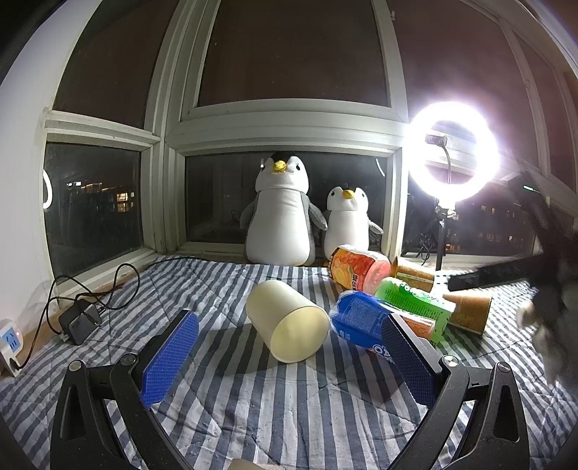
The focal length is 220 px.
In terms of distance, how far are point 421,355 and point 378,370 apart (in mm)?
177

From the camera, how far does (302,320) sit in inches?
8.66

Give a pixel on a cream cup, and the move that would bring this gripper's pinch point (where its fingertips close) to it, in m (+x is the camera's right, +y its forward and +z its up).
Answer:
(289, 320), offset (-0.001, 0.082, -0.039)

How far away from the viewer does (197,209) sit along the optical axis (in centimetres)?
67.8

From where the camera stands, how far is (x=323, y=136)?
0.529 m

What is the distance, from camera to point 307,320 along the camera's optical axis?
0.733ft

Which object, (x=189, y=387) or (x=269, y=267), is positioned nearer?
(x=189, y=387)

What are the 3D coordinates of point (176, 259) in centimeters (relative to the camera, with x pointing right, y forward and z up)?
(-29.0, 51.6, -3.4)

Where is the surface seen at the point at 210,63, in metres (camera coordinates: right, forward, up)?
(-0.265, 0.516, 0.606)

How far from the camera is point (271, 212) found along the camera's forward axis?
1.687 ft

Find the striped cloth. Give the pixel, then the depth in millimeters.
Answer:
(275, 409), 162 millimeters

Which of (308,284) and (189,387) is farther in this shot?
(308,284)

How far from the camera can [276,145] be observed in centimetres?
57.3

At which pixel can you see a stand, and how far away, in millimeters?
(453, 152), 483 millimeters

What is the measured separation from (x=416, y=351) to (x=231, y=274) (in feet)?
1.410

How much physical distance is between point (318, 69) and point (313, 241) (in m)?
0.514

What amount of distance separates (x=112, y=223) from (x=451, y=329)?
79.8 centimetres

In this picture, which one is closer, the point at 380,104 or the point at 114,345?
the point at 114,345

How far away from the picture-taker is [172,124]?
1.795 ft

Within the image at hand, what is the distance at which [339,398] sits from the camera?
17.5 cm
